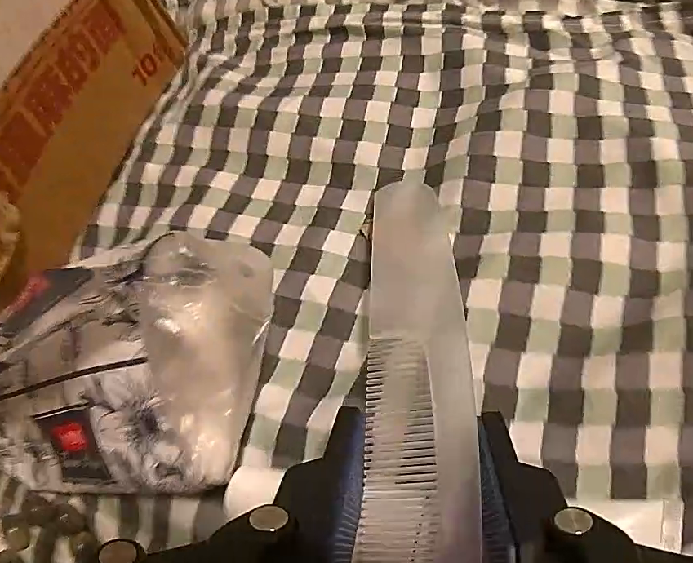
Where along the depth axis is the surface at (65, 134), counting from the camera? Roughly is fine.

Looks like 19 cm.

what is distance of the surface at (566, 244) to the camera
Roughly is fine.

Estimated at 14 cm.

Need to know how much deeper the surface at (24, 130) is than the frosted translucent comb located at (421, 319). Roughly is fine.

Depth difference is 3 cm.

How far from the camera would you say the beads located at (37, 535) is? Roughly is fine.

The beads located at (37, 535) sits about 14 cm away.

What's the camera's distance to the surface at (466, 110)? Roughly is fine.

Close to 18 cm.

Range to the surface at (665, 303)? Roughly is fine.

The depth is 12 cm.

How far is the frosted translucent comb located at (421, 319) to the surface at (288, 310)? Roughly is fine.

approx 5 cm

